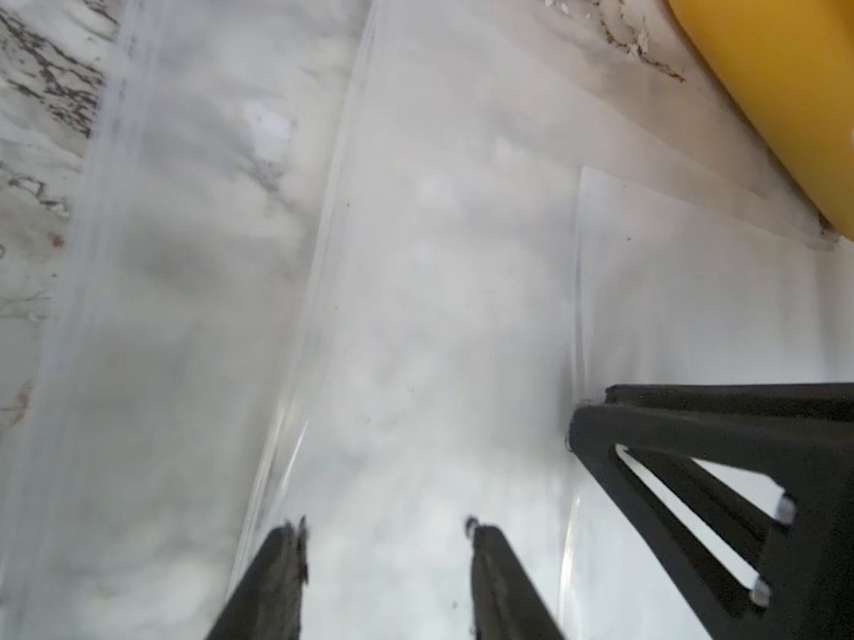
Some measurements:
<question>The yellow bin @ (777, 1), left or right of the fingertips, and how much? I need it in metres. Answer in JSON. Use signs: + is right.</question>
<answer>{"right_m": 0.157}</answer>
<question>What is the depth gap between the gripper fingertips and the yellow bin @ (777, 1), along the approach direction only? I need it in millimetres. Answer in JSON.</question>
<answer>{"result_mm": 162}</answer>
